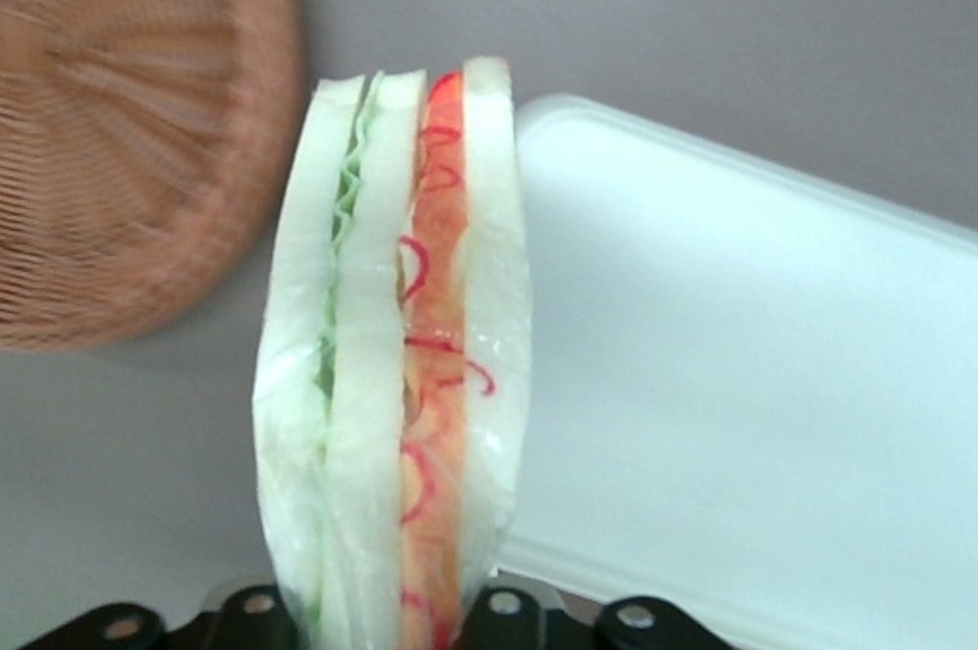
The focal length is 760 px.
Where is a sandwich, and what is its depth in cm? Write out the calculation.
Position in the image: (396, 386)
Edge pixels: (253, 408), (528, 408)
Span in pixels = 528 - 253 = 275 px
Actual span ≈ 4.5 cm
Depth = focal length × actual span / span in pixels = 760 × 4.5 / 275 = 12.4 cm
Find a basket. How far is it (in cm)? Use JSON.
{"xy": [32, 75], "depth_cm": 38.3}
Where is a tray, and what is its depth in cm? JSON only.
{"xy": [794, 406], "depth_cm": 41.0}
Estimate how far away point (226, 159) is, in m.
0.355
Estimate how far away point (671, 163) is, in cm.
37.8
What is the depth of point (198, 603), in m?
0.488
